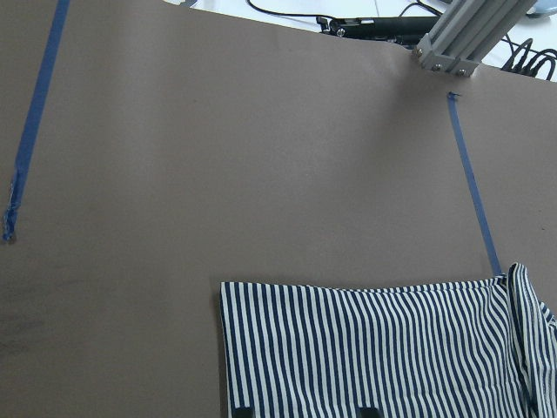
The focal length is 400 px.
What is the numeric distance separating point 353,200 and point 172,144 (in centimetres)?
16.3

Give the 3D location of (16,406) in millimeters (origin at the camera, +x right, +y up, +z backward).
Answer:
(-153, -114, -235)

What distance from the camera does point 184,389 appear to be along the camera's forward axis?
0.26 meters

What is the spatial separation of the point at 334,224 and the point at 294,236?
0.04 m

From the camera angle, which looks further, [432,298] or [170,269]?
[432,298]

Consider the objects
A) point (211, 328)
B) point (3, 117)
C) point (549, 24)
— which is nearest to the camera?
point (211, 328)

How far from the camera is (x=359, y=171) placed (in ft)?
1.24

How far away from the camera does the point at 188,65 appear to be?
0.37 metres

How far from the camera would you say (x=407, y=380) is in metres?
0.30

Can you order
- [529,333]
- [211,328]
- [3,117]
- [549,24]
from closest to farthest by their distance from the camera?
[211,328] < [3,117] < [529,333] < [549,24]

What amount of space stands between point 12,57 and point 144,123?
0.12 m

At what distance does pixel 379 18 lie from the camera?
549 millimetres

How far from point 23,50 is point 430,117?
0.39m

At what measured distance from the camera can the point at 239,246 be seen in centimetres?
31.4

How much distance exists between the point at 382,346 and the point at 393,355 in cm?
1.1

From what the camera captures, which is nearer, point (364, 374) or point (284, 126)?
point (364, 374)

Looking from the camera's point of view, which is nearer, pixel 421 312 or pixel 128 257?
pixel 128 257

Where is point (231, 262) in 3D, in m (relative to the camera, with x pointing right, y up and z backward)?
(-0.036, -0.039, -0.307)

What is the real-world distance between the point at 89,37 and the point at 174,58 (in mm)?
75

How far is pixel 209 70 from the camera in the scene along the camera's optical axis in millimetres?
378

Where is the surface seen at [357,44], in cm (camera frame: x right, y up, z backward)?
(8.7, 18.5, -45.0)

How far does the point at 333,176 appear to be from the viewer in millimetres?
366

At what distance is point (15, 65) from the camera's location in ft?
1.07
